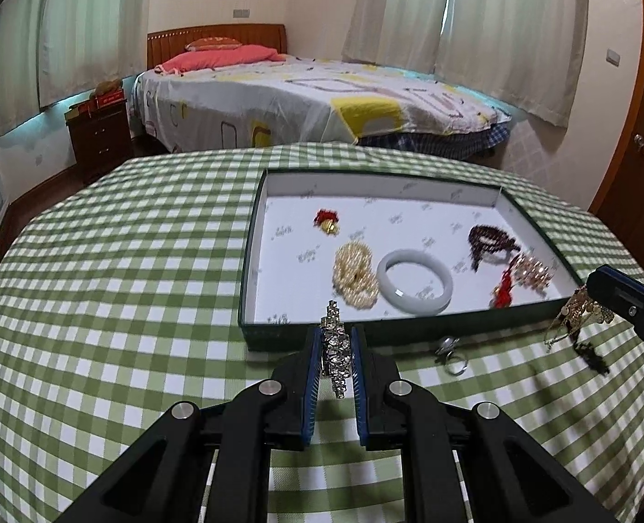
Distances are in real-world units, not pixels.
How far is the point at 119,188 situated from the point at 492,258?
514 millimetres

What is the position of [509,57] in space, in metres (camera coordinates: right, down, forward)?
(1.016, -1.143, 0.996)

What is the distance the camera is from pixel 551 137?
1.122 m

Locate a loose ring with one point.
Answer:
(451, 358)

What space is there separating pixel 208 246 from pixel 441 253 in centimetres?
23.2

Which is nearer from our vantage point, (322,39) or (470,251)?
(470,251)

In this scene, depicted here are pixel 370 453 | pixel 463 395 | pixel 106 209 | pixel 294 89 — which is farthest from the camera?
pixel 294 89

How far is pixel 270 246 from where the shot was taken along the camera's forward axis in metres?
0.262

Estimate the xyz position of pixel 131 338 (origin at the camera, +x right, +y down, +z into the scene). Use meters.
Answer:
(-0.148, 0.058, 0.177)

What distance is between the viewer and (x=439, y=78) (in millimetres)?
1441

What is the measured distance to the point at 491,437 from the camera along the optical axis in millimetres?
52

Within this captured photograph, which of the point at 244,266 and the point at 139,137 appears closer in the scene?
the point at 244,266

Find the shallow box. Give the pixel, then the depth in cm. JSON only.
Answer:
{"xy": [382, 330], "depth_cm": 17.3}

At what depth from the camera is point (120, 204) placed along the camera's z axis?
12.21 inches

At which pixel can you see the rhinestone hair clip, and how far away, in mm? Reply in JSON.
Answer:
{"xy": [336, 348], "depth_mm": 119}

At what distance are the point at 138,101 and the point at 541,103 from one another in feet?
8.406

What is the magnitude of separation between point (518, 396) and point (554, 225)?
0.363 metres

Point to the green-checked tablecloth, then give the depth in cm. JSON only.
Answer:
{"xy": [152, 252], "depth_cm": 24.7}

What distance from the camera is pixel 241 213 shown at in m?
0.303

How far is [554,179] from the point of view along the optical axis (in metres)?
1.224

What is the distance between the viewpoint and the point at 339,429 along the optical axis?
0.484 feet
